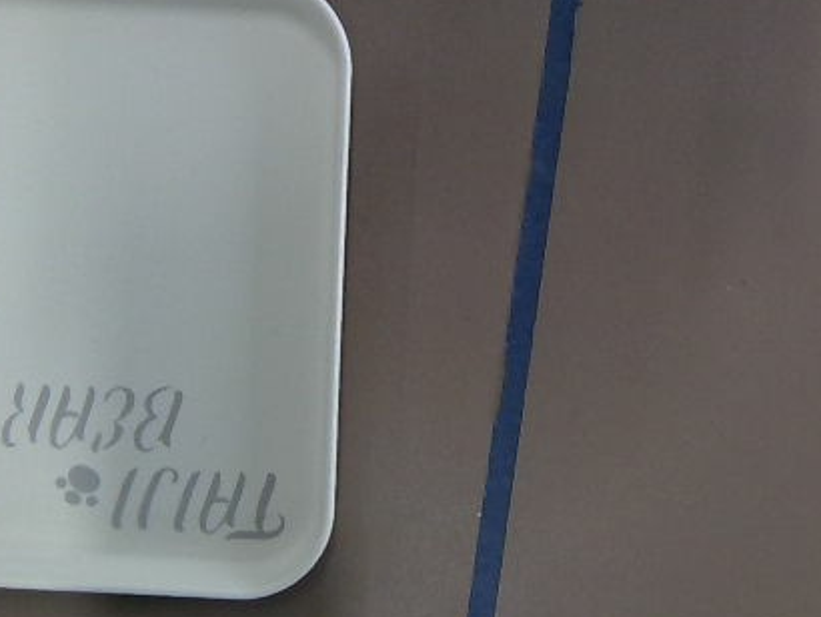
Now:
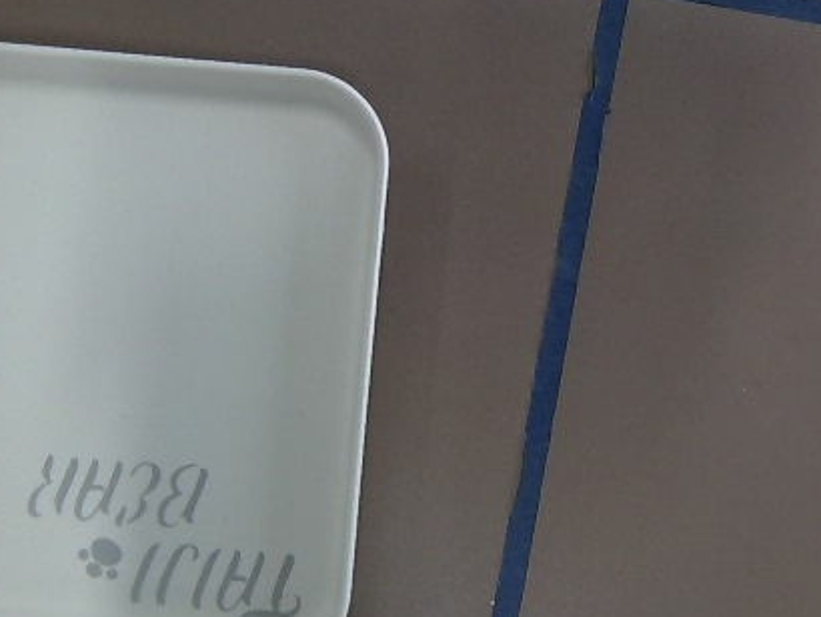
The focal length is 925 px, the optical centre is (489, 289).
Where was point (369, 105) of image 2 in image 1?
[329, 6]
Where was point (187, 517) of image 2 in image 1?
[164, 441]
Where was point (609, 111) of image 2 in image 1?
[580, 3]
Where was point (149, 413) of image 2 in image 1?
[118, 337]
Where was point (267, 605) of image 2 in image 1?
[251, 526]
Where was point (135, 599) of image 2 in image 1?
[116, 525]
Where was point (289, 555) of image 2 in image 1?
[270, 475]
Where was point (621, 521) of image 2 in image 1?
[607, 428]
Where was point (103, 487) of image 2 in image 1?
[76, 414]
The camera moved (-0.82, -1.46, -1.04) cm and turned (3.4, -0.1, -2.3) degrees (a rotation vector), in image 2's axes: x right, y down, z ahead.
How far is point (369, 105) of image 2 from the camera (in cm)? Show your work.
Match in image 1: (329, 6)
Lens distortion: small
Corrected for the turn = (329, 6) rotated by (-3.4, 0.1, 2.3) degrees = (343, 59)
Shift in y = 59 - 105 = -46 px
Pixels from centre = 59 - 289 = -230 px
Depth = (focal length * move down - pixels from centre * move ahead) / shift = (925 * (-1.46) - (-230) * (-1.04)) / (-46) = (-1350.5 - 239.2) / (-46) = -1589.7 / (-46) = 34.6 cm
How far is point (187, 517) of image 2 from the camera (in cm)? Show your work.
Match in image 1: (164, 441)
Lens distortion: small
Corrected for the turn = (164, 441) rotated by (-3.4, 0.1, 2.3) degrees = (155, 485)
Shift in x = 155 - 187 = -32 px
Pixels from centre = 155 - 489 = -334 px
Depth = (focal length * move right - pixels from centre * move ahead) / shift = (925 * (-0.82) - (-334) * (-1.04)) / (-32) = (-758.5 - 347.36) / (-32) = -1105.86 / (-32) = 34.6 cm
